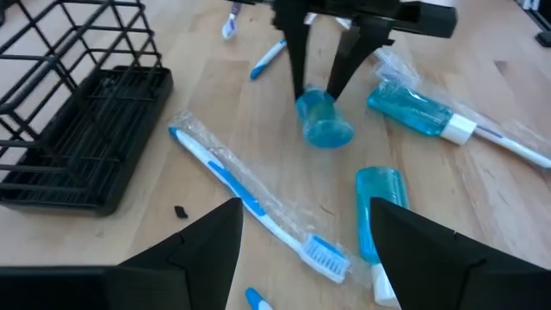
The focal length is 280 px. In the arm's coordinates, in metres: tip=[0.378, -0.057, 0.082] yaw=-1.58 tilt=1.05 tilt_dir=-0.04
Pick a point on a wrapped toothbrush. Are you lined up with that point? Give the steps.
Wrapped toothbrush: at (258, 207)
Spot straight below the gripper: (288, 275)
Offset right in the picture ≈ -0.020 m
Offset up in the picture ≈ 0.044 m
Picture right, in the arm's axes = (cos(yaw), sin(yaw)) = (cos(-1.58), sin(-1.58)) = (-0.009, -1.000)
Picture up, in the arm's axes = (-sin(yaw), cos(yaw)) = (1.000, -0.009)
Move = offset right × picture right + offset up × picture up = -0.020 × (-0.009, -1.000) + 0.044 × (1.000, -0.009) = (0.044, 0.020) m
Target = tip + move = (0.378, -0.057) + (0.044, 0.020) = (0.422, -0.037) m
Distance to move = √(0.044² + 0.020²) = 0.048 m
Lined up (within 0.02 m)? 0.048 ≥ 0.02, so no
